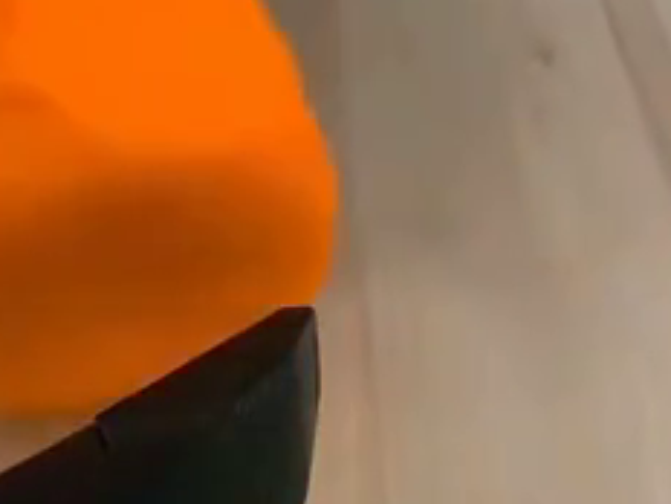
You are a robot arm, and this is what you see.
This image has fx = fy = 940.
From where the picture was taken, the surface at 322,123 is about 9.0 inches away.
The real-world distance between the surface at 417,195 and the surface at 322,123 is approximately 1.1 inches.
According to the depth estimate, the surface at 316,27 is 9.8 inches from the camera.
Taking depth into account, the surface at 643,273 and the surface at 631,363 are 1.3 inches apart.
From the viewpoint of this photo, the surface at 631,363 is 9.0 inches away.
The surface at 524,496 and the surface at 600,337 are 2.0 inches apart.
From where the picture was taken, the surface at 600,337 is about 9.0 inches away.
